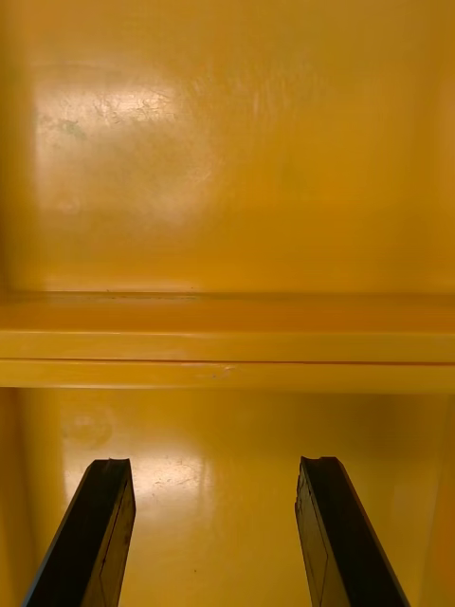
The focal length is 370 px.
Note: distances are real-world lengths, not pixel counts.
dist point (x=211, y=238) to point (x=383, y=326):
11 cm
depth reading for point (x=313, y=22):
20 cm
camera range to point (x=279, y=270):
24 cm
point (x=383, y=326) camera range:
19 cm
